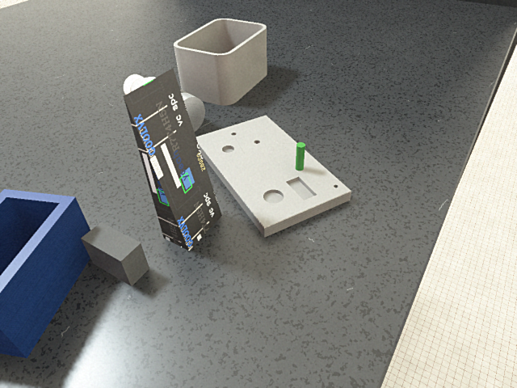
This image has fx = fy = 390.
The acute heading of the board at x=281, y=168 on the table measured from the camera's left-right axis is 61°.
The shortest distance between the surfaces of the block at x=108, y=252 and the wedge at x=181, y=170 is 3 centimetres.
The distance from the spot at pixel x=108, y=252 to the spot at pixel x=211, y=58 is 27 centimetres.
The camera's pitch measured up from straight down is 48°.
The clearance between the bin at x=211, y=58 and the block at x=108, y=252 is 24 centimetres.
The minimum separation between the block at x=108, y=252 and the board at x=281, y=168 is 9 centimetres.
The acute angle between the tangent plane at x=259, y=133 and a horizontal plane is 0°.
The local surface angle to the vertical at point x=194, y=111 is 0°.
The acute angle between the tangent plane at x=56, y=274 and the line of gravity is 0°.
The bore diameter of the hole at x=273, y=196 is 2 centimetres.
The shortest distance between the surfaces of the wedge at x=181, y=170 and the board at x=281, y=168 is 2 centimetres.
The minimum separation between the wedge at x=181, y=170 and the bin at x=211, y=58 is 18 centimetres.
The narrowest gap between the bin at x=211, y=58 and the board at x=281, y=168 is 6 centimetres.
